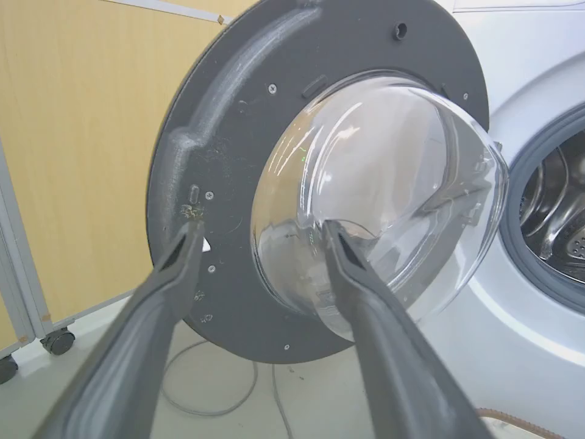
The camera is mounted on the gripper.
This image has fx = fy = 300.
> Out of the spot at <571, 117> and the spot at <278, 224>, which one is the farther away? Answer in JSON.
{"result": "spot at <571, 117>"}
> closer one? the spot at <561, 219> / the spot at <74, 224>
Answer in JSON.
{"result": "spot at <74, 224>"}
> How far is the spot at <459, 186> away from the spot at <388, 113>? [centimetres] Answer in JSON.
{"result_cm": 11.9}
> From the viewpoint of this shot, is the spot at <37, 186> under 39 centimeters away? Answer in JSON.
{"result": false}
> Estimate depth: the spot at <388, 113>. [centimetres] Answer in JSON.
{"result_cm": 28.5}
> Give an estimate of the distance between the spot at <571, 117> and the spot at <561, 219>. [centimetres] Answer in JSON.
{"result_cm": 46.6}
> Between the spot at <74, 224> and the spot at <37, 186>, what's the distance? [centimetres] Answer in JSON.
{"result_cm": 11.4}
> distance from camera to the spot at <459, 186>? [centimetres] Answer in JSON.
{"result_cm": 33.0}
